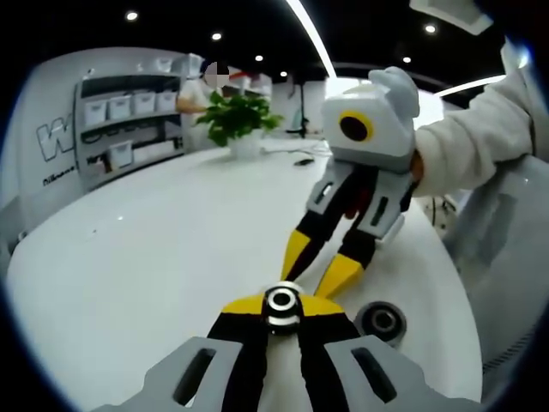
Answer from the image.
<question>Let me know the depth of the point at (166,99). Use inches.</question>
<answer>62.7 inches or so.</answer>
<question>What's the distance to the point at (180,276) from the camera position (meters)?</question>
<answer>Looks like 0.161 meters.</answer>
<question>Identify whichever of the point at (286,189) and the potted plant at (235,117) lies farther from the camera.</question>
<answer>My answer is the potted plant at (235,117).</answer>
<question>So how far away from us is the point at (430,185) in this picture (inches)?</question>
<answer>The camera is 6.2 inches from the point at (430,185).</answer>
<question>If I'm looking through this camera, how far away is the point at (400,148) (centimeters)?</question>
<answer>10.6 centimeters, roughly.</answer>
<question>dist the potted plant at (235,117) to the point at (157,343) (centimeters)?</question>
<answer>Close to 72.2 centimeters.</answer>
